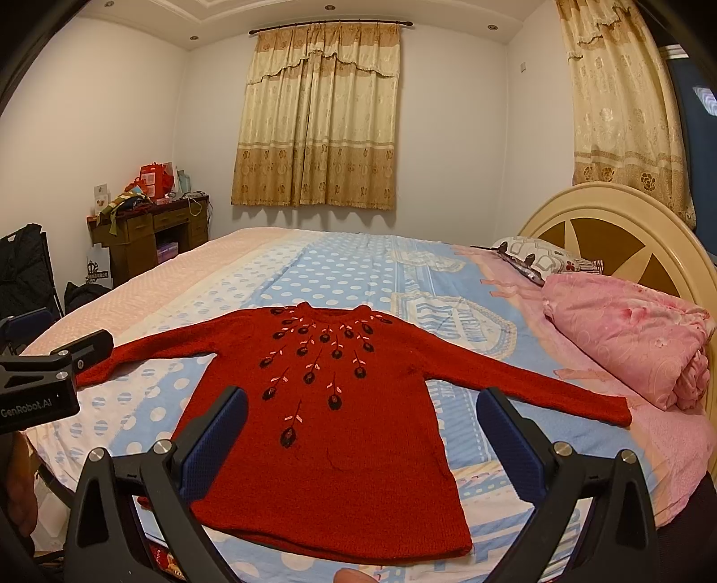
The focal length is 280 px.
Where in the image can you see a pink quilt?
(628, 341)

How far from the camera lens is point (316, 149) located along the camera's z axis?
6.713 ft

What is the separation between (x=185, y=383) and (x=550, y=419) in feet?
1.89

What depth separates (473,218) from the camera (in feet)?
7.26

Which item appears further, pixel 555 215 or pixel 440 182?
pixel 440 182

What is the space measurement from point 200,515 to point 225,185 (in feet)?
9.14

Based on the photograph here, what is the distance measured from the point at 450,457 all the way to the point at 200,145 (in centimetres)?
313.8

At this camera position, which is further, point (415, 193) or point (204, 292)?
point (415, 193)

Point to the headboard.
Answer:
(628, 233)

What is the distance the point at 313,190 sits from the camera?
7.191 feet

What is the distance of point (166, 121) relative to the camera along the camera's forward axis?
72.66 inches

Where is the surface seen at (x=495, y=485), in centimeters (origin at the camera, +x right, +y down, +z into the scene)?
(14.6, 19.0, 22.8)

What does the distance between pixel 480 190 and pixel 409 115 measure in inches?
35.78

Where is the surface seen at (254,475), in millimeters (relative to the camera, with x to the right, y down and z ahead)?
(-120, 187, 256)

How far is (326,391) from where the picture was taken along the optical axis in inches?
15.65

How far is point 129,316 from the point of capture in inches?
20.49

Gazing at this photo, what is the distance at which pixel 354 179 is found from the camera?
2.16 meters

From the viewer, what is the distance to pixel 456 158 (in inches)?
79.64

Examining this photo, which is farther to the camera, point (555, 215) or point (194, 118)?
point (194, 118)
